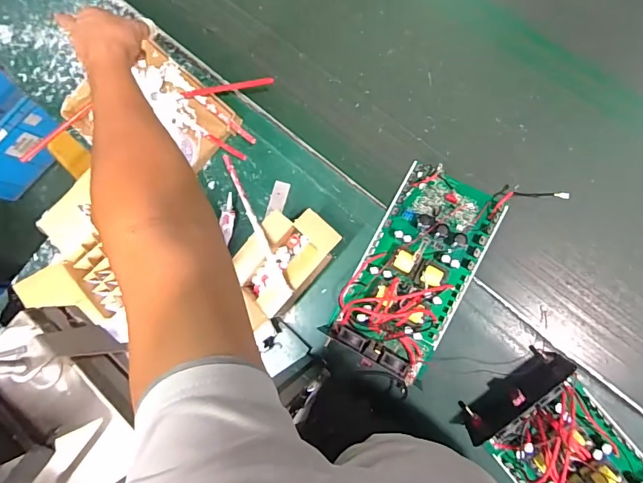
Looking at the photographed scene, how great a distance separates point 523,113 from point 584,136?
0.350ft

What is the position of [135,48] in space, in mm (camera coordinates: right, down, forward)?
(-209, -218, 474)

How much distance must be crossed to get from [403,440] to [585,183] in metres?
0.517

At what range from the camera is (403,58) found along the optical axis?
77.2cm

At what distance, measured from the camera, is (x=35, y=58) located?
932 mm

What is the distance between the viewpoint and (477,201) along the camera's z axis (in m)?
0.712

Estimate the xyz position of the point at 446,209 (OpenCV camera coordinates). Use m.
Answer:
(0.222, -0.057, 0.715)

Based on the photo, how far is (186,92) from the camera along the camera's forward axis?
32.01 inches

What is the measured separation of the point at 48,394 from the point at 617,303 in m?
0.773

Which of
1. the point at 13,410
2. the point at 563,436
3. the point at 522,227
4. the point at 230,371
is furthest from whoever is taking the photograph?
the point at 522,227

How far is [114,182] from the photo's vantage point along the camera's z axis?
1.036 ft

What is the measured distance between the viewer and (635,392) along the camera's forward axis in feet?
2.090

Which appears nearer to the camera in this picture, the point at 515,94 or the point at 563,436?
the point at 563,436

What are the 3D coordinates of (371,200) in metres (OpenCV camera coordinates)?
(0.092, -0.075, 0.749)

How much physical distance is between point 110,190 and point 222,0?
2.332 feet

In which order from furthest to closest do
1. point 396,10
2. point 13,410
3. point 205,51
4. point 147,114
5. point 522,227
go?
point 205,51
point 396,10
point 522,227
point 147,114
point 13,410

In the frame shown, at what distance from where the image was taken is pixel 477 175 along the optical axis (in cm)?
72.4

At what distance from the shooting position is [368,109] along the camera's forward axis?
78.1 cm

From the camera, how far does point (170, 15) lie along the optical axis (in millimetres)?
877

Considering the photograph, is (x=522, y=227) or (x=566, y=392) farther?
(x=522, y=227)

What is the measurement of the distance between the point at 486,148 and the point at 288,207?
14.83 inches

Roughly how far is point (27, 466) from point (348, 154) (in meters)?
0.625

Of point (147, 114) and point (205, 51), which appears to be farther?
point (205, 51)
